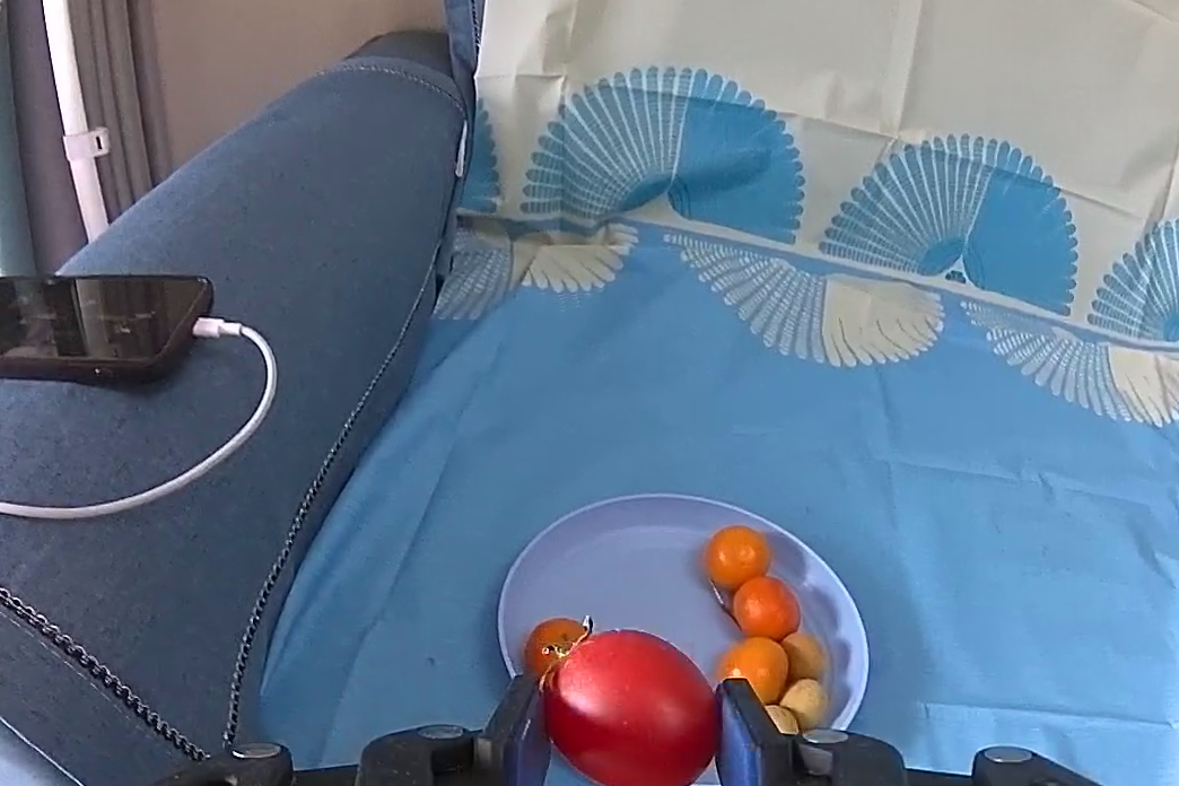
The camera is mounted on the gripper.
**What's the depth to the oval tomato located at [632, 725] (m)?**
about 0.134 m

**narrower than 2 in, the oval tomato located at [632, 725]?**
yes

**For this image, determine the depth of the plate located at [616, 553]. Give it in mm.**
about 480 mm

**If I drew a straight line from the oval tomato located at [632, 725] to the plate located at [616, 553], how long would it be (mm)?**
about 347 mm

